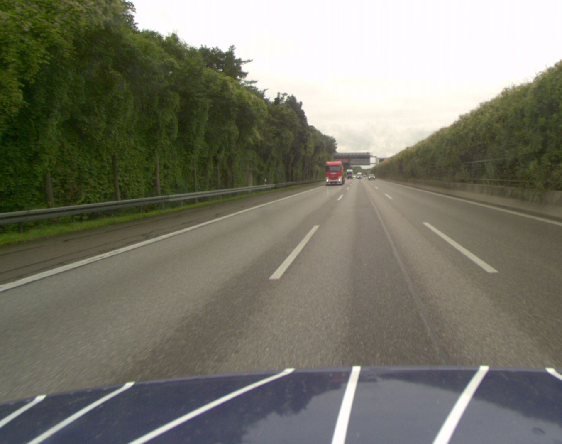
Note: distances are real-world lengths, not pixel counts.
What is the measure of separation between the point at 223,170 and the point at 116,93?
15.4 meters

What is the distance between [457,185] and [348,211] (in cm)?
981

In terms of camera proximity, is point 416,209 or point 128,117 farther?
point 128,117

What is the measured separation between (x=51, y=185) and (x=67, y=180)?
0.79 m

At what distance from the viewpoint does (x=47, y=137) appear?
1415 cm

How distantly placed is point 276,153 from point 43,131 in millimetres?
32331

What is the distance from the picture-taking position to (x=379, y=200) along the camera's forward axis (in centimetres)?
2185

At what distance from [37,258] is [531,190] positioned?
14.3 metres

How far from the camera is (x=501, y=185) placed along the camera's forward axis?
16.1 meters

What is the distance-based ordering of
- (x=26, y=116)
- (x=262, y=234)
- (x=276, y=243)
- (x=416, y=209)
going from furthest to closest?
(x=416, y=209) > (x=26, y=116) > (x=262, y=234) > (x=276, y=243)

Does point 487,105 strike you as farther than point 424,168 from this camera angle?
No

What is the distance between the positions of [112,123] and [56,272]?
1116 centimetres

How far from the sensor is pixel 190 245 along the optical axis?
1041cm

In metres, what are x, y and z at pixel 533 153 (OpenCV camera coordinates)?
(9.10, -2.38, 11.90)

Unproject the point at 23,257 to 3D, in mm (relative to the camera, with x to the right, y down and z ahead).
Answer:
(-5667, 709, 10236)

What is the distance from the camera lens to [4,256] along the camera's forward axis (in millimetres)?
10574

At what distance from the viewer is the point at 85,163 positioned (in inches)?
677

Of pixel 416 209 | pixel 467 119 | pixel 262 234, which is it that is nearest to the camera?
pixel 262 234

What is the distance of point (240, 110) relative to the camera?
94.0 feet

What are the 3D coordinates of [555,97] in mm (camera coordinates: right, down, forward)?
(8659, -3847, 10077)

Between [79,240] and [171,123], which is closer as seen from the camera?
[79,240]

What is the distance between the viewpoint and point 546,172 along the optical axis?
10.8 metres

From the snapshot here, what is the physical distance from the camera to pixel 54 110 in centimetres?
1397
